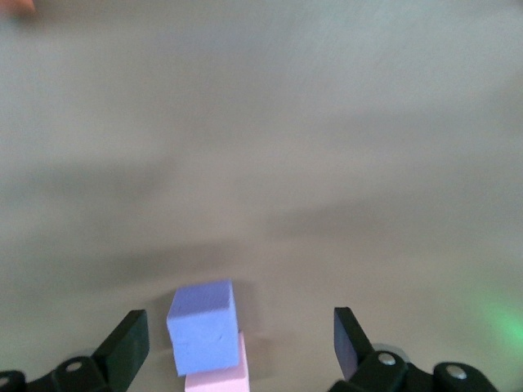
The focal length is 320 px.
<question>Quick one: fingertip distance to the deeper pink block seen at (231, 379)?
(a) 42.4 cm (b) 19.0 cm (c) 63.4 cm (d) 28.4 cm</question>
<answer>(b) 19.0 cm</answer>
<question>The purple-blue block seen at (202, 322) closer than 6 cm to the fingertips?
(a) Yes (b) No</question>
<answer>(b) No</answer>
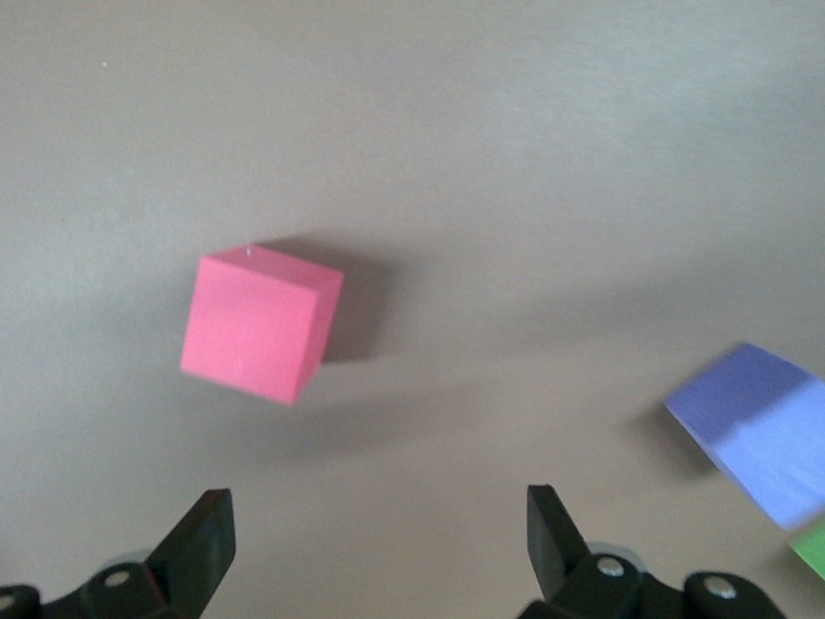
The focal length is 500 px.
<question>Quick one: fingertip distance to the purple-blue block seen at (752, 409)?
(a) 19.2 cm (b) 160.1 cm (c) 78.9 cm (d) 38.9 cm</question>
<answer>(a) 19.2 cm</answer>
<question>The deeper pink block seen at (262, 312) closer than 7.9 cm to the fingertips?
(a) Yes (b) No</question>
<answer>(b) No</answer>
